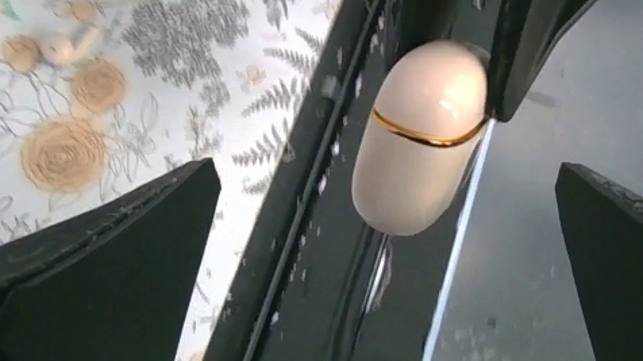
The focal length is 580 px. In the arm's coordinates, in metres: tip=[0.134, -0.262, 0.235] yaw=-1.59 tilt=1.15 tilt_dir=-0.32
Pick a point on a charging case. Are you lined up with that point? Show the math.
Charging case: at (420, 137)
Going straight down, the gripper lands at: (383, 175)
Offset right in the picture ≈ -0.008 m, ignoring height (the point only appears right of the landing spot because of the viewpoint)
Offset up in the picture ≈ 0.006 m
Picture right, in the arm's axes = (cos(yaw), sin(yaw)) = (cos(-1.59), sin(-1.59)) = (-0.019, -1.000)
Picture up, in the arm's axes = (-sin(yaw), cos(yaw)) = (1.000, -0.019)
Move = offset right × picture right + offset up × picture up = -0.008 × (-0.019, -1.000) + 0.006 × (1.000, -0.019) = (0.006, 0.008) m
Goal = tip + move = (0.134, -0.262) + (0.006, 0.008) = (0.140, -0.254) m
Length of the move = √(0.006² + 0.008²) = 0.010 m
Lined up (within 0.02 m)? 0.010 < 0.02, so yes
